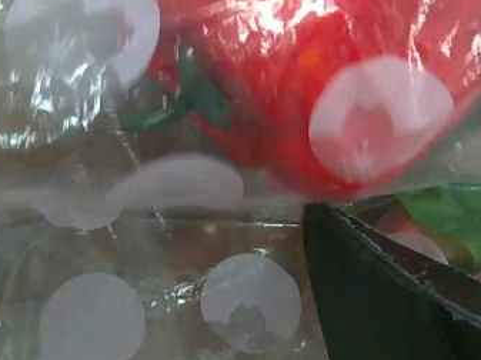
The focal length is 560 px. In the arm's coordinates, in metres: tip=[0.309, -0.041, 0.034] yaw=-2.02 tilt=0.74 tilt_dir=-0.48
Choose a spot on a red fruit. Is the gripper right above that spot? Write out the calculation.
Red fruit: pixel (348, 0)
Going straight down, the gripper lands at: (141, 194)
Error right in the picture ≈ 0.044 m
Error up in the picture ≈ 0.052 m
Picture right, in the arm's axes = (cos(yaw), sin(yaw)) = (cos(-2.02), sin(-2.02)) = (-0.434, -0.901)
Picture up, in the arm's axes = (-sin(yaw), cos(yaw)) = (0.901, -0.434)
Move = error right * picture right + error up * picture up = 0.044 * (-0.434, -0.901) + 0.052 * (0.901, -0.434) = (0.028, -0.062) m
Goal = tip + move = (0.309, -0.041) + (0.028, -0.062) = (0.337, -0.103) m
Length of the move = sqrt(0.028^2 + (-0.062)^2) = 0.068 m
Lined up (within 0.02 m)? 0.068 >= 0.02, so no
